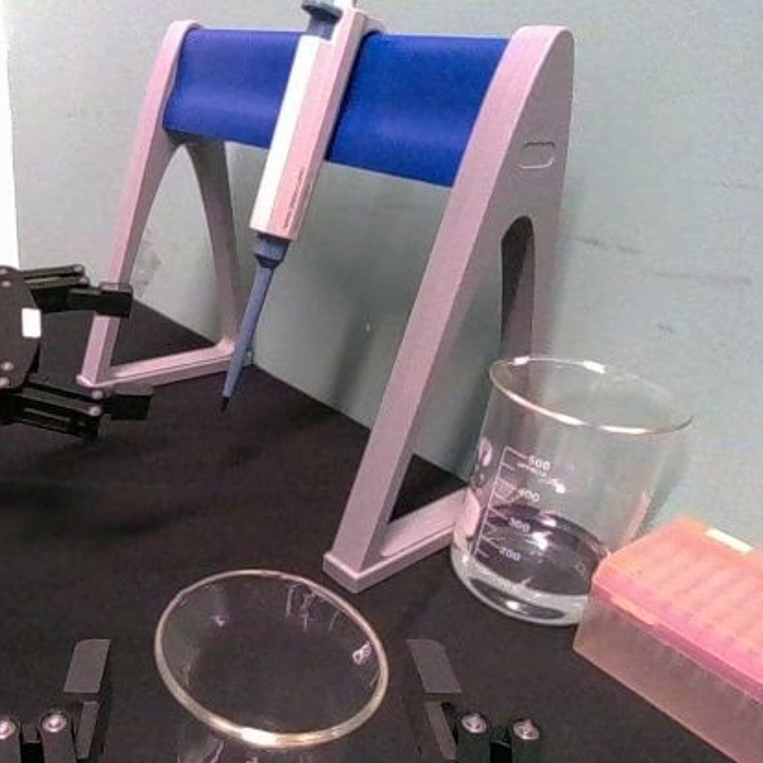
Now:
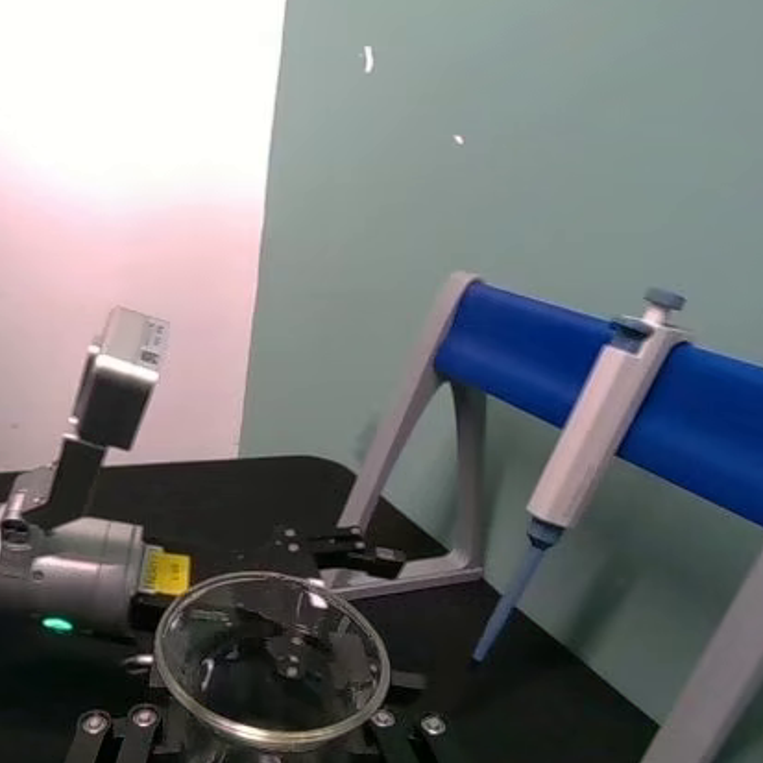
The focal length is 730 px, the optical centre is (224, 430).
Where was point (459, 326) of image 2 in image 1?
[183, 77]
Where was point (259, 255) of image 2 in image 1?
[6, 85]
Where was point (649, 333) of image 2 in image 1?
[339, 15]
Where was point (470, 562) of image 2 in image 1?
[237, 348]
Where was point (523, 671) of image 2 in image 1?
[288, 428]
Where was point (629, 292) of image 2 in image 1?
hidden
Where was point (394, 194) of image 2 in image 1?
out of view
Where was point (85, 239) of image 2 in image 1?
out of view
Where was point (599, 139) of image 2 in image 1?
out of view
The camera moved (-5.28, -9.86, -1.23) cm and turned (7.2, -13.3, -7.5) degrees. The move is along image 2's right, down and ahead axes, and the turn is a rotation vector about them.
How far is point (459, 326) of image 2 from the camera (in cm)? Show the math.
Match in image 1: (183, 77)
Lens distortion: small
Corrected for the turn = (183, 77) rotated by (-7.2, 13.3, 7.5) degrees = (391, 187)
Parallax in y = 187 - 326 = -139 px
Pixels from centre = 187 - 430 = -243 px
Depth = (focal length × move down - pixels from centre × move ahead) / parallax = (730 × (-9.86) - (-243) × (-1.23)) / (-139) = (-7197.8 - 298.89) / (-139) = -7496.69 / (-139) = 53.9 cm
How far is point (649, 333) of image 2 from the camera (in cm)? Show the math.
Match in image 1: (339, 15)
Lens distortion: small
Corrected for the turn = (339, 15) rotated by (-7.2, 13.3, 7.5) degrees = (559, 133)
Parallax in y = 133 - 333 = -200 px
Pixels from centre = 133 - 430 = -297 px
Depth = (focal length × move down - pixels from centre × move ahead) / parallax = (730 × (-9.86) - (-297) × (-1.23)) / (-200) = (-7197.8 - 365.31) / (-200) = -7563.11 / (-200) = 37.8 cm
